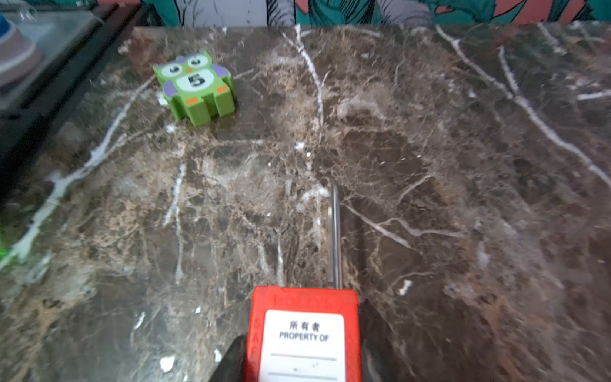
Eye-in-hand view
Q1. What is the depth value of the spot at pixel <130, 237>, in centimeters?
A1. 14.7 centimeters

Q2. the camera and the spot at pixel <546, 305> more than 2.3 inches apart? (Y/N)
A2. Y

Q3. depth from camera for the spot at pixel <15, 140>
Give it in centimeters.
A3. 17.7 centimeters

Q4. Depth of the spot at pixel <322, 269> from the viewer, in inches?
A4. 5.4 inches

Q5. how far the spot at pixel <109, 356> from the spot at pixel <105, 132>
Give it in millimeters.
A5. 159 millimeters

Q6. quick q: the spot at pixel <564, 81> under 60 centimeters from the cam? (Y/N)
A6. Y

